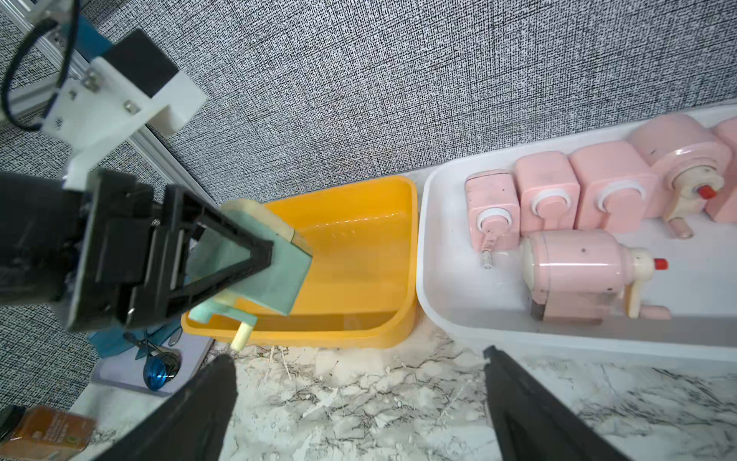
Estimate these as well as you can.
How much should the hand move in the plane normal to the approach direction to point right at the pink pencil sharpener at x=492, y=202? To center the pink pencil sharpener at x=492, y=202 on the tool axis, the gripper moves 15.1 centimetres right and 2.4 centimetres down.
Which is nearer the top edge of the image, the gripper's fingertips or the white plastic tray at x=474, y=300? The white plastic tray at x=474, y=300 is nearer the top of the image than the gripper's fingertips.
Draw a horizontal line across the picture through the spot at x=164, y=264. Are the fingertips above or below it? The fingertips appear below the spot at x=164, y=264 in the picture.
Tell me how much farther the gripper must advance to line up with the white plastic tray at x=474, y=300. Looking down the gripper's axis, the fingertips are behind the white plastic tray at x=474, y=300 by 17.8 centimetres.
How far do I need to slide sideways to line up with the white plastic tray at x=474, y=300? The lateral move that lines the hand up with the white plastic tray at x=474, y=300 is 13.7 centimetres right.
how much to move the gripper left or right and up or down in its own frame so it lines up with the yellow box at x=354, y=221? The alignment correction needed for the yellow box at x=354, y=221 in the gripper's frame is 1.3 centimetres left and 12.9 centimetres down.
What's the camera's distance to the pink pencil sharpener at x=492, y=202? In this image, the depth of the pink pencil sharpener at x=492, y=202 is roughly 29.5 centimetres.
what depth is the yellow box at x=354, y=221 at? Seen from the camera, the yellow box lies at a depth of 49.3 centimetres.
